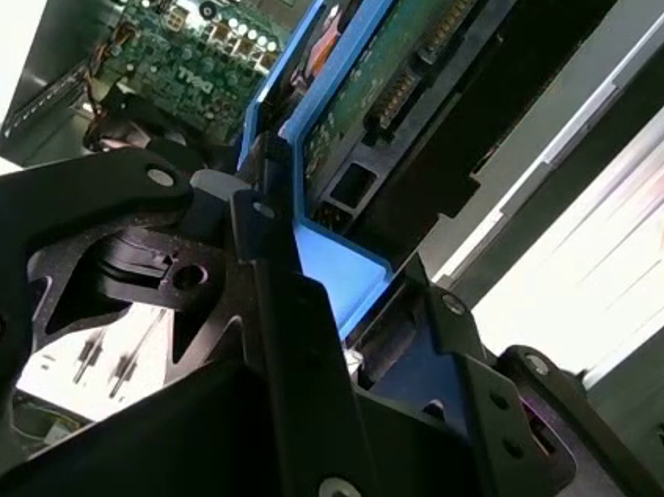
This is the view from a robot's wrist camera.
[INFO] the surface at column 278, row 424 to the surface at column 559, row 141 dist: 263 mm
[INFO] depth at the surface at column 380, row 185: 134 mm
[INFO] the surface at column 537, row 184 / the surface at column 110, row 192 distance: 251 mm
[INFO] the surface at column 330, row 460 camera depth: 70 mm
